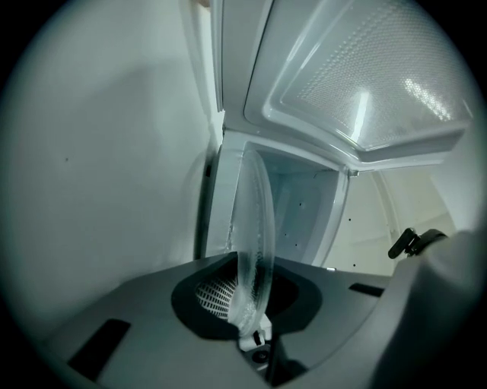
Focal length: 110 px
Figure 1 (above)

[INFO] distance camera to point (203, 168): 14.9 cm
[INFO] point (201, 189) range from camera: 15.5 cm
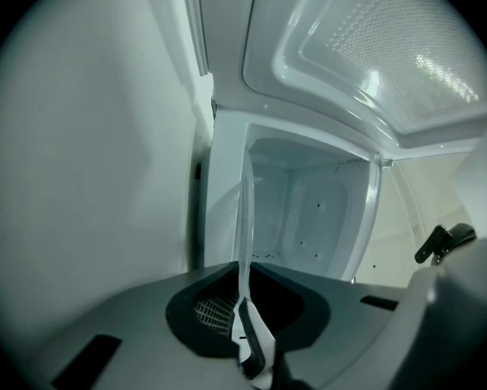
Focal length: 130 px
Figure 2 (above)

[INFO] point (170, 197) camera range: 8.2 cm
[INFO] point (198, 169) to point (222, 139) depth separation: 3.1 cm
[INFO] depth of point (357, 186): 14.9 cm
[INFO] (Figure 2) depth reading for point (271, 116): 9.9 cm
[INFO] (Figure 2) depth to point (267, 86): 6.5 cm
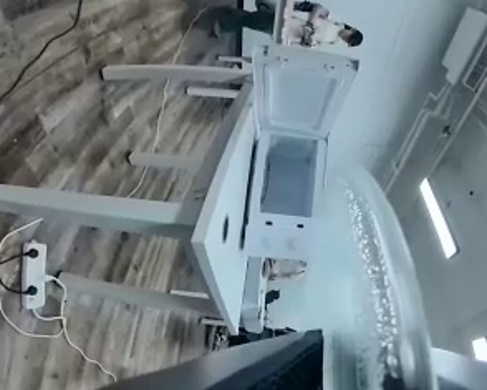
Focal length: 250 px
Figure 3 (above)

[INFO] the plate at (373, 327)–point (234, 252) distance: 64.8 cm
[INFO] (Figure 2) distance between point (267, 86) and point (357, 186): 18.3 cm
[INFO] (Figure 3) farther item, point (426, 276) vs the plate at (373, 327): point (426, 276)
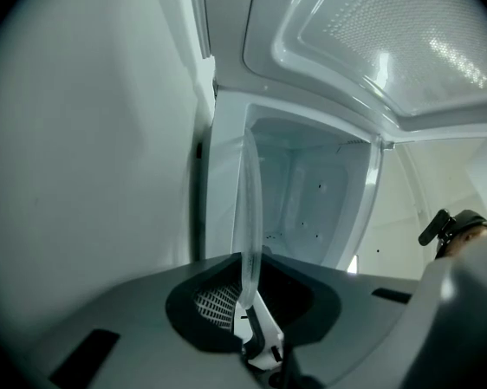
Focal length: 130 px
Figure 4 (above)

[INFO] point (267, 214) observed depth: 41.2 cm
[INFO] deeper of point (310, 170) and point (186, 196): point (310, 170)
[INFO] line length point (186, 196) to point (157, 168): 5.3 cm
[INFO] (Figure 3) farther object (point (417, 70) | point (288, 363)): point (417, 70)
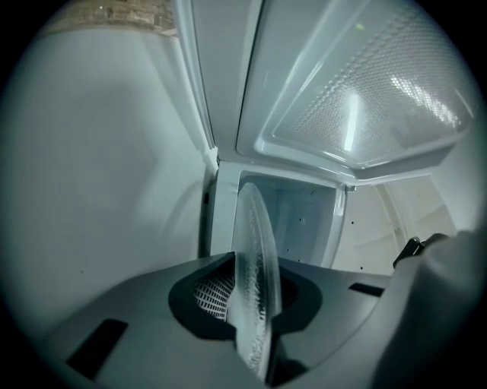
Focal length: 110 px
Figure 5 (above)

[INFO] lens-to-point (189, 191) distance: 10.7 cm
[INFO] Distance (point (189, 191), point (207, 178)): 6.4 cm
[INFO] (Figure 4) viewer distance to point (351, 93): 6.4 cm
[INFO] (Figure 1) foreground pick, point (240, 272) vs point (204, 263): point (204, 263)
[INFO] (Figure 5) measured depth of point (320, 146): 9.3 cm
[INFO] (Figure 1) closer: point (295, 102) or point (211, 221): point (295, 102)
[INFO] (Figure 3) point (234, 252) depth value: 70.2 cm
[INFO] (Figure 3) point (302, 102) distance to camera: 67.8 cm
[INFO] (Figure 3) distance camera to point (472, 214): 237.7 cm
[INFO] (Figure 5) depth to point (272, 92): 4.3 cm
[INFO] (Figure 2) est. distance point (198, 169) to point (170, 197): 5.9 cm
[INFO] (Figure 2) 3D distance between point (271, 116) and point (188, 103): 7.0 cm
